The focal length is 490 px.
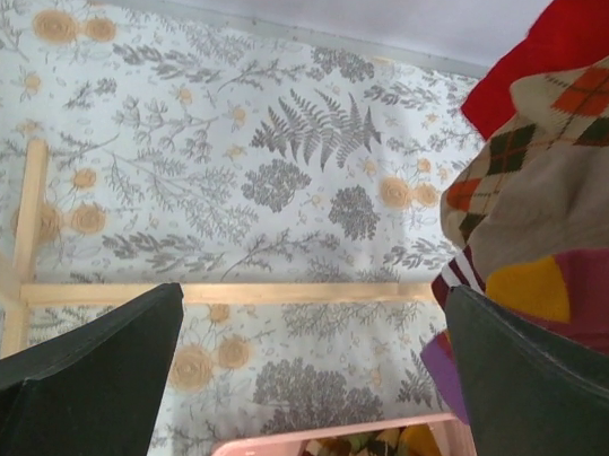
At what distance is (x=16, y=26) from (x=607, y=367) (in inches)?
21.63

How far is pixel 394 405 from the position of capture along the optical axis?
0.47 meters

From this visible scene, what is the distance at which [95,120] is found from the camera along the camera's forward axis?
0.47 meters

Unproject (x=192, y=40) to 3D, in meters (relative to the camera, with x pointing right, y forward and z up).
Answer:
(-0.119, 0.524, 0.201)

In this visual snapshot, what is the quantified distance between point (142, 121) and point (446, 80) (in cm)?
38.5

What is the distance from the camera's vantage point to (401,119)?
58.4 centimetres

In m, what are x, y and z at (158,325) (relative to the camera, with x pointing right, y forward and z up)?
(-0.038, 0.129, -0.026)

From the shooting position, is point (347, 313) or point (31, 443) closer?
point (31, 443)

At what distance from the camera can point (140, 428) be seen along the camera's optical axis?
117 mm

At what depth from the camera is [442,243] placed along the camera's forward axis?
0.55m

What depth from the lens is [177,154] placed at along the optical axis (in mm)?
481

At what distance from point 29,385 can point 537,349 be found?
0.286 ft

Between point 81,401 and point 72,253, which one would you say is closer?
point 81,401

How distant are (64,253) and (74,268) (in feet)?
0.05

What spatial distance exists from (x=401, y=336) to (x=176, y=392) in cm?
22.6

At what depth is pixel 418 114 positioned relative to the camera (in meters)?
0.59

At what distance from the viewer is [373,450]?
40.6 cm

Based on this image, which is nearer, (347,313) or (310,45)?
(347,313)

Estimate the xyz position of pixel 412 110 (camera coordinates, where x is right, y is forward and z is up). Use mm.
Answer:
(134, 594, 145)

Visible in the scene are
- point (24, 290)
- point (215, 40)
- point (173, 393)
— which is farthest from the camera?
point (215, 40)

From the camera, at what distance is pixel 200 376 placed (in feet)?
1.40

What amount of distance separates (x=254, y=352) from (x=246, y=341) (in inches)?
0.50

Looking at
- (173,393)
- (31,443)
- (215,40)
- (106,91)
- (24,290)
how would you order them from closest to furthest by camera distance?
(31,443) < (24,290) < (173,393) < (106,91) < (215,40)
